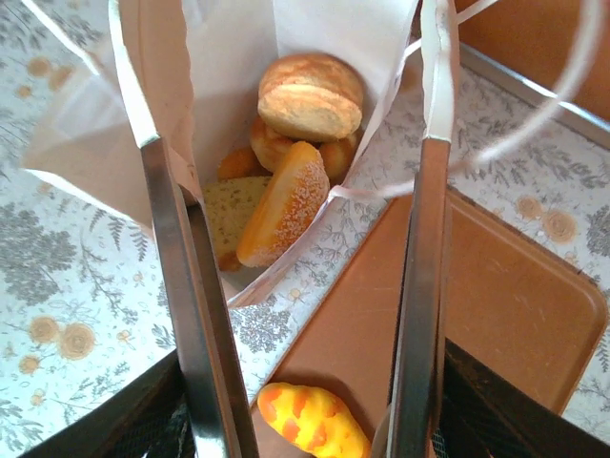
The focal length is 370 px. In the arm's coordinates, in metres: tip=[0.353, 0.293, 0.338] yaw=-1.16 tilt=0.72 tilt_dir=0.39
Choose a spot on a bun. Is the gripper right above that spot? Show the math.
Bun: pixel (310, 93)
Spot straight below the gripper: (307, 334)
Offset right in the picture ~ 0.003 m
Offset up in the picture ~ 0.181 m
Picture right, in the arm's axes = (cos(yaw), sin(yaw)) = (cos(-1.16), sin(-1.16)) = (0.399, -0.917)
Picture up, in the arm's axes = (-sin(yaw), cos(yaw)) = (0.917, 0.399)
Move = offset right * picture right + offset up * picture up = 0.003 * (0.399, -0.917) + 0.181 * (0.917, 0.399) = (0.167, 0.069) m
New position = tip + move = (0.353, 0.293) + (0.167, 0.069) = (0.520, 0.362) m
Distance to move = sqrt(0.167**2 + 0.069**2) = 0.181 m
Lined up (within 0.02 m)? 0.181 >= 0.02, so no
